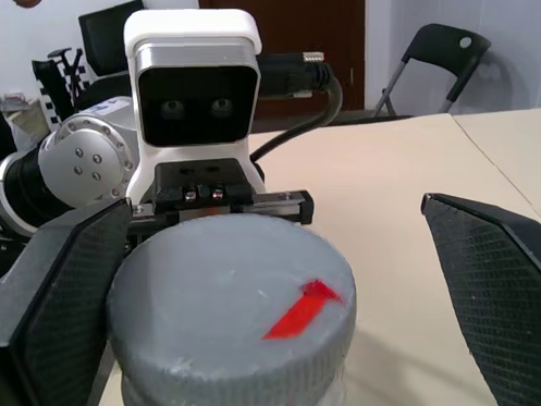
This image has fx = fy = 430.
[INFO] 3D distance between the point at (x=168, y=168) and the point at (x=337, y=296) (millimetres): 105
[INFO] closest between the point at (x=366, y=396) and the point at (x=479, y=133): point at (x=366, y=396)
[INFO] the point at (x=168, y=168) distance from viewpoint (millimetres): 167
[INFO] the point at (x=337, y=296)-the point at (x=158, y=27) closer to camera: point at (x=337, y=296)
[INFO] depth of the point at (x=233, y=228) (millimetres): 95
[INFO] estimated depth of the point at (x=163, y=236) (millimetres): 93
